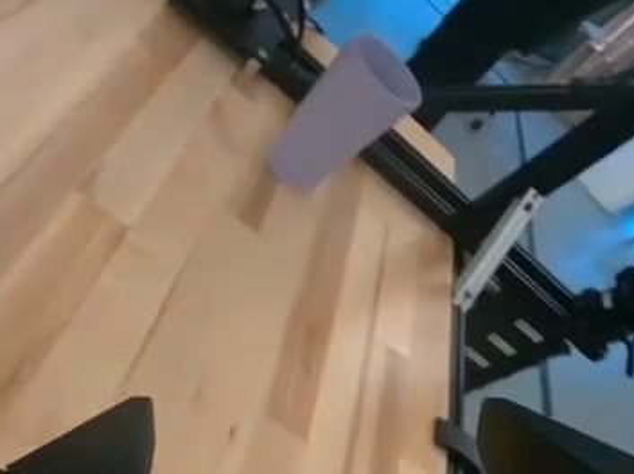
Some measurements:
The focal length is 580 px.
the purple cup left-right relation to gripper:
right
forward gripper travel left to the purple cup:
398 mm
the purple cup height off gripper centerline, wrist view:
61 mm up
